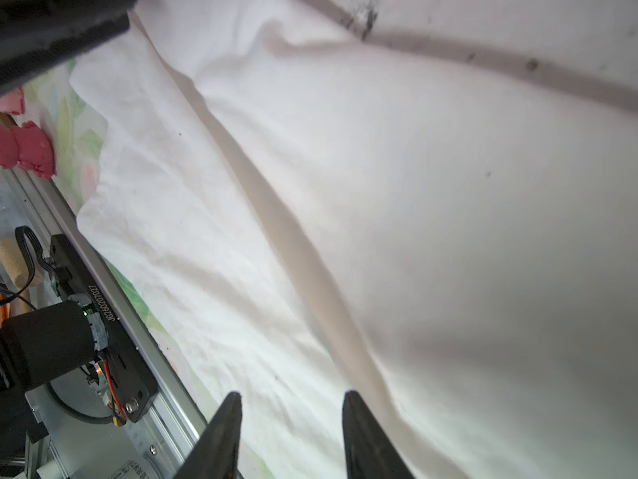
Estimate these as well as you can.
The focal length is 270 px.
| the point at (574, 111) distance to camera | 0.085 m |
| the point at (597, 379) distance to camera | 0.093 m |
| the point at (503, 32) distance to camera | 0.089 m |
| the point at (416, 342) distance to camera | 0.116 m |
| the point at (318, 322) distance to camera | 0.135 m |
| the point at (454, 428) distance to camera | 0.115 m |
